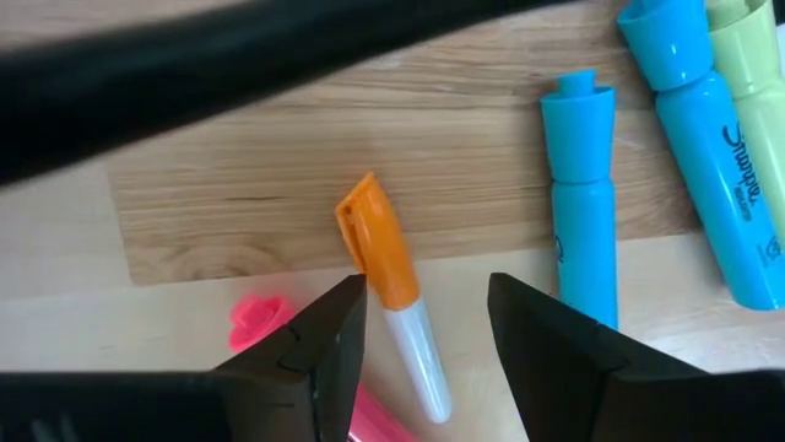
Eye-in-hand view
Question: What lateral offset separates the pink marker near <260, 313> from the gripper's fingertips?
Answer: left by 4.9 centimeters

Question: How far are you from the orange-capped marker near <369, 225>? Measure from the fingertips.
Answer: roughly 2.6 centimeters

